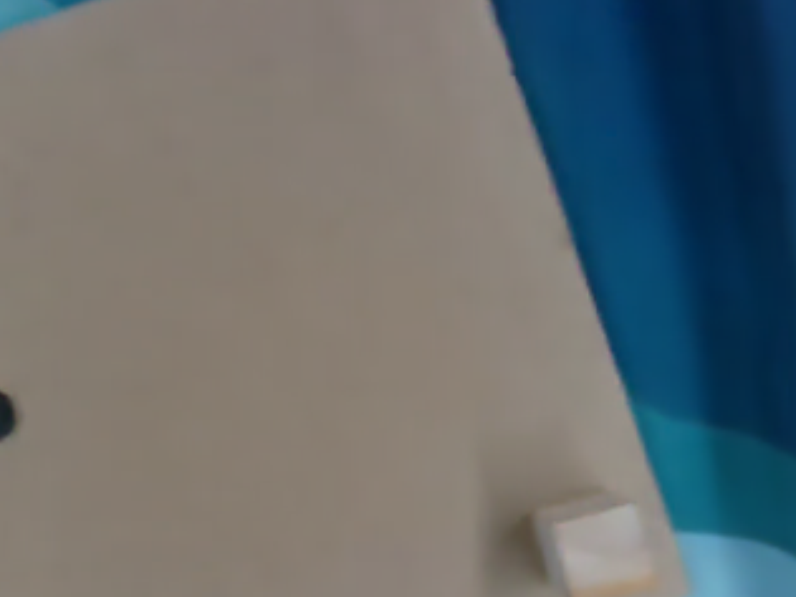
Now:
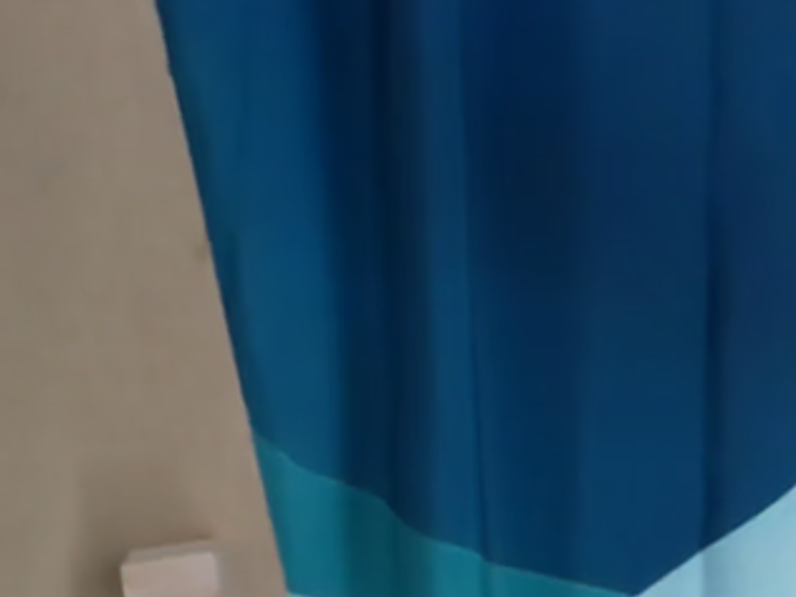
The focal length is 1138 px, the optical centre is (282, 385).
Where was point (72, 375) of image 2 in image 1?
[459, 362]
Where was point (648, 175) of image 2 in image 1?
out of view
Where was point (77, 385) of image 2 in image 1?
[465, 370]
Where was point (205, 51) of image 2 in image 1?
[540, 52]
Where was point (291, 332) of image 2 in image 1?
[648, 297]
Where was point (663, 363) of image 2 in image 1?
out of view
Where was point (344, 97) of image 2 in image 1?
[672, 77]
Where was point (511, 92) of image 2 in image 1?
out of view
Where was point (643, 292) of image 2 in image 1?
out of view
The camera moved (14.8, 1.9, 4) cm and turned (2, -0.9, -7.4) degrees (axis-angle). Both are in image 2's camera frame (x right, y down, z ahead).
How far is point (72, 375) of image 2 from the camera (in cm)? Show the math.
Match in image 1: (459, 362)
Lens distortion: small
Corrected for the turn = (459, 362) rotated by (-2, 0.9, 7.4) degrees = (476, 426)
Shift in x = 476 - 72 = 404 px
Pixels from centre = 476 - 282 = 194 px
Depth = (focal length * move right - pixels from centre * move ahead) / shift = (1138 * 14.8 - 194 * 4) / 404 = (16842.4 - 776) / 404 = 16066.4 / 404 = 39.8 cm
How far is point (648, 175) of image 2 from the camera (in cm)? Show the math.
Match in image 1: out of view, so can't triangulate
Estimated depth ≈ 40.6 cm
